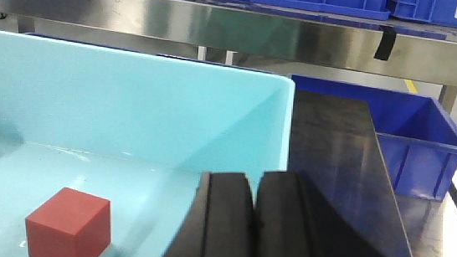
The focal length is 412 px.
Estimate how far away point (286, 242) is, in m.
0.080
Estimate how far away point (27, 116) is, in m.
0.360
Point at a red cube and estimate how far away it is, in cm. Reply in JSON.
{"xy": [69, 232], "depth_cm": 23.5}
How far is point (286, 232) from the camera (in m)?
0.083
